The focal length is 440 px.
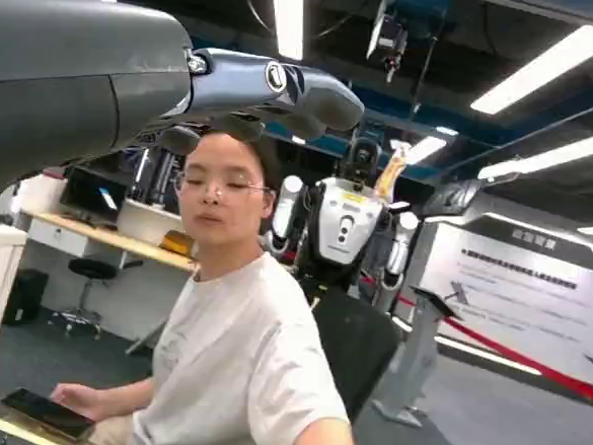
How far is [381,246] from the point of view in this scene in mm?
1996

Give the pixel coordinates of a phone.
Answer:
[45, 412]

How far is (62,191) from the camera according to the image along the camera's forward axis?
2157 mm

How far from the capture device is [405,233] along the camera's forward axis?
1963 mm

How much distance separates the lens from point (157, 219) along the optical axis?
2.19m

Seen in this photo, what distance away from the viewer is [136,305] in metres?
2.16

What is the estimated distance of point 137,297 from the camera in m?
2.16

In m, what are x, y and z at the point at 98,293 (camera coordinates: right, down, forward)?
(-1.027, 0.369, 2.155)

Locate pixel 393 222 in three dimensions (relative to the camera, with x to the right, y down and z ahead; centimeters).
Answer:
(42.3, 0.1, 197.3)

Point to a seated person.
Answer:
[241,369]

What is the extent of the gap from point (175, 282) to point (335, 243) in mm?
844

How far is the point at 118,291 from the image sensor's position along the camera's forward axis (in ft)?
7.08

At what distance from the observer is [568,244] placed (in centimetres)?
550.4
